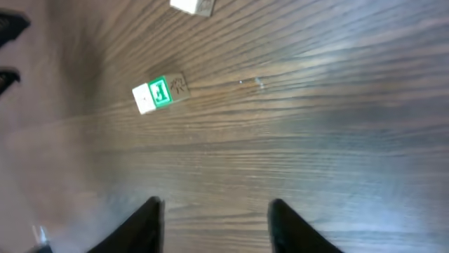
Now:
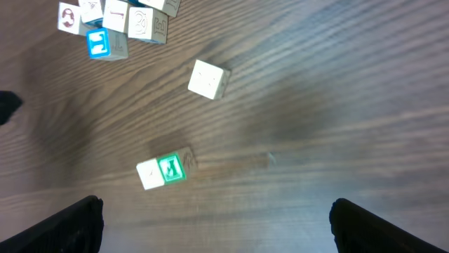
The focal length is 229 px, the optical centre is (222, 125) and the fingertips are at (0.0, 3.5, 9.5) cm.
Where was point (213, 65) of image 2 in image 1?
out of view
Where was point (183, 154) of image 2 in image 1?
[172, 79]
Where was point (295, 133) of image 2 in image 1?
[283, 54]
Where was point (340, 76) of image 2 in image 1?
out of view
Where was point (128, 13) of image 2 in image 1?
out of view
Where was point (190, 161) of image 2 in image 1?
[180, 87]
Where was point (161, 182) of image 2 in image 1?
[153, 106]
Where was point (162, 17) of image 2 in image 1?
out of view
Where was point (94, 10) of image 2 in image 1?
out of view
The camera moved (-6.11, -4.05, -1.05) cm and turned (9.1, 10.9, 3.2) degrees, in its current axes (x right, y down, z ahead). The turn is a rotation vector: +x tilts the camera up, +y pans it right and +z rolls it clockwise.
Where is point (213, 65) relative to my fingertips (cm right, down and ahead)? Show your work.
Same point in image 1: out of view, so can't triangulate
Depth ≈ 21.7 cm
Right of the camera = (x − centre x) × depth ÷ focal length = (213 − 222) × 21.7 ÷ 229 = -0.9 cm
Down from the camera = (y − centre y) × depth ÷ focal length = (65 − 125) × 21.7 ÷ 229 = -5.7 cm
From the fingertips = (right, down, depth) − fingertips = (-0.9, -5.7, 21.7) − (0.0, 3.5, 9.5) = (-0.9, -9.2, 12.2) cm
Is that point where the fingertips would close? no
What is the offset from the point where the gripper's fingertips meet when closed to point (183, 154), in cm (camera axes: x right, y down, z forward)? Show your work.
Same point in image 1: (172, 79)
Lens distortion: small
Corrected for the turn = (172, 79) rotated by (-9.1, -10.9, -3.2) degrees = (124, 119)
Disparity in x = 124 − 183 = -59 px
Pixels from centre = 124 − 222 = -98 px
Depth = (focal length × move right − pixels from centre × move ahead) ÷ disparity = (229 × (-6.11) − (-98) × (-1.05)) ÷ (-59) = (-1399.19 − 102.9) ÷ (-59) = -1502.09 ÷ (-59) = 25.5 cm
Right of the camera = (x − centre x) × depth ÷ focal length = (183 − 222) × 25.5 ÷ 229 = -4.3 cm
Down from the camera = (y − centre y) × depth ÷ focal length = (154 − 125) × 25.5 ÷ 229 = 3.2 cm
From the fingertips = (right, down, depth) − fingertips = (-4.3, 3.2, 25.5) − (0.0, 3.5, 9.5) = (-4.3, -0.3, 16.0) cm
Is that point where the fingertips would close? no
